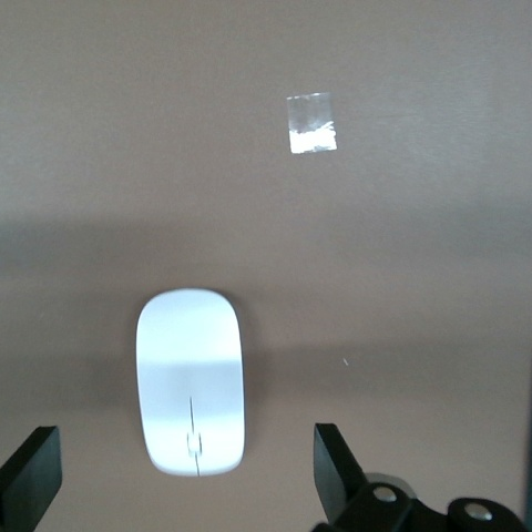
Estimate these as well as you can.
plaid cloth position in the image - Can't see any plaid cloth
